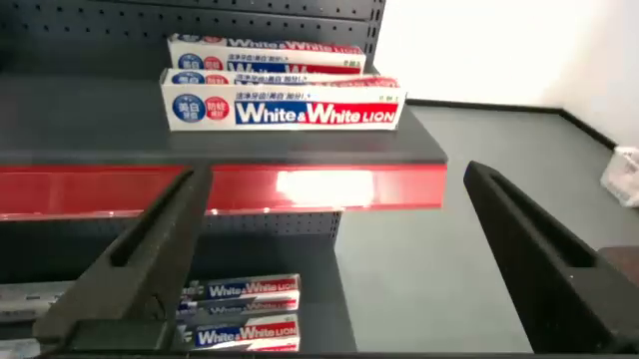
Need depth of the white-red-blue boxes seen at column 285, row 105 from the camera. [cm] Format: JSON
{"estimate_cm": 29.2}
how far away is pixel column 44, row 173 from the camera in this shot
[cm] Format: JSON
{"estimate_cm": 23.8}
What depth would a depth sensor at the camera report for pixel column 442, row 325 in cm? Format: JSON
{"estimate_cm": 120.4}
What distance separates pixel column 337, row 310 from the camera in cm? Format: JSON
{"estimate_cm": 61.8}
